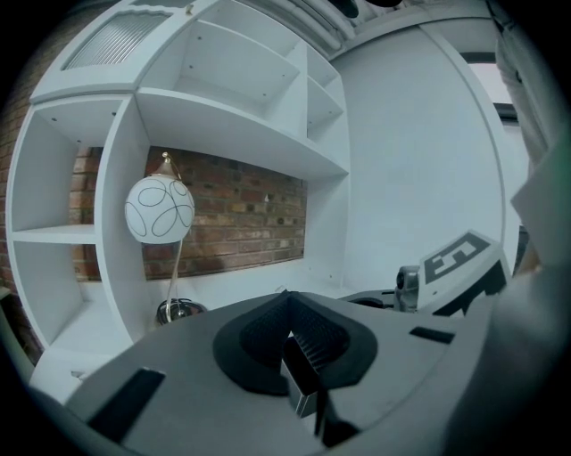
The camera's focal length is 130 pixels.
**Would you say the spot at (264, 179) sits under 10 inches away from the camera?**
No

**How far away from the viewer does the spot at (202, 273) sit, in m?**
0.472 metres

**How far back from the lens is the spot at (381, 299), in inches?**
4.7 inches

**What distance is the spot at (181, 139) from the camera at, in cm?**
28.5 centimetres

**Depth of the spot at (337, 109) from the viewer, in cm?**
50.0 centimetres

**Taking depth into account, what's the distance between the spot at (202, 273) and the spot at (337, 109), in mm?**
943 millimetres

